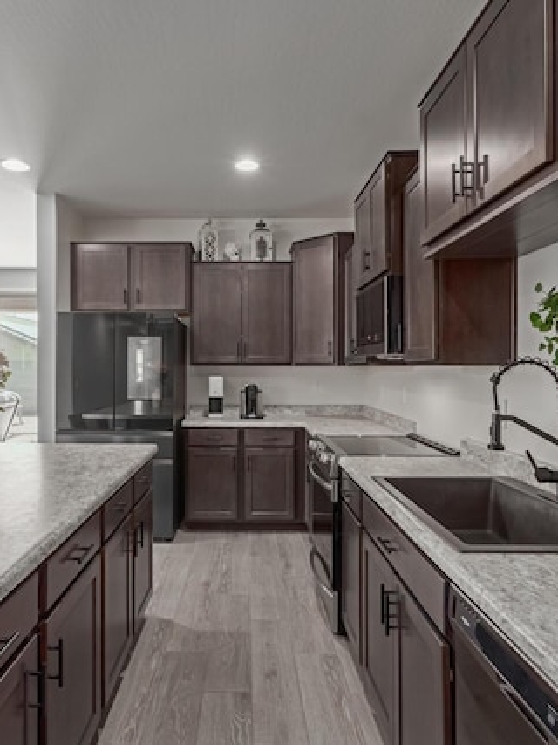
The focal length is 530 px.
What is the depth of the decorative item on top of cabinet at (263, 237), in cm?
464.8
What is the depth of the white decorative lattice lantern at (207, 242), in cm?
464.5
